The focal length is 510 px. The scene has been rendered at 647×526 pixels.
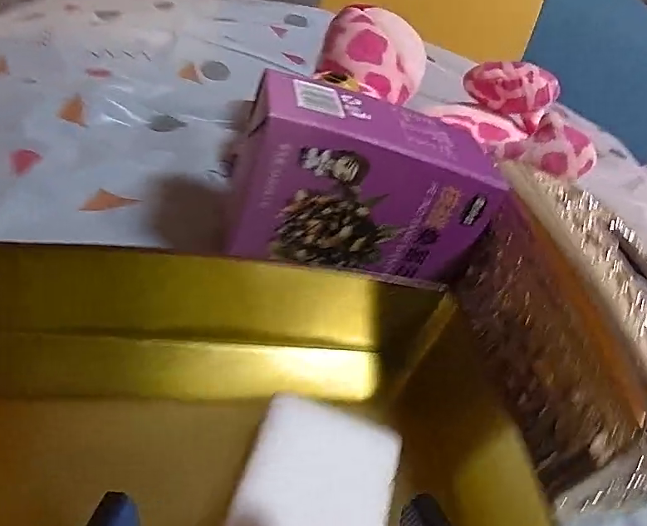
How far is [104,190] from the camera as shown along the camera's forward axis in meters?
0.288

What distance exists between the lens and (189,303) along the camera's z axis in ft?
0.683

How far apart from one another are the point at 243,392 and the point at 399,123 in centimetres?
14.2

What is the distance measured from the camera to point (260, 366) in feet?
0.741

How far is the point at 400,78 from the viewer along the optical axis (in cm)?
30.9

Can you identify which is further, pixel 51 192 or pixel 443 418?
pixel 51 192

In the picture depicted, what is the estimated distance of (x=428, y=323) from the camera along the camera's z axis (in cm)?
23.5

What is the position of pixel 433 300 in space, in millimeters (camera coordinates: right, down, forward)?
(50, 16, 228)

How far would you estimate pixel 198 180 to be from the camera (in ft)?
1.045

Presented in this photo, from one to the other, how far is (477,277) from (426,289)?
40 millimetres

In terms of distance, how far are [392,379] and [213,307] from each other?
0.096 m

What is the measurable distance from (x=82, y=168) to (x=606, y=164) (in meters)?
0.657

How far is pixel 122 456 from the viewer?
0.172 metres

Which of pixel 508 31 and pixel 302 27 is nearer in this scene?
pixel 302 27

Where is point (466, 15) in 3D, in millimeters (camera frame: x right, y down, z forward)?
(266, -463, 835)

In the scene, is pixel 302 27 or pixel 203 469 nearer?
pixel 203 469

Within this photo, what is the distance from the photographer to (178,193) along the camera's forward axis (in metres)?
0.304
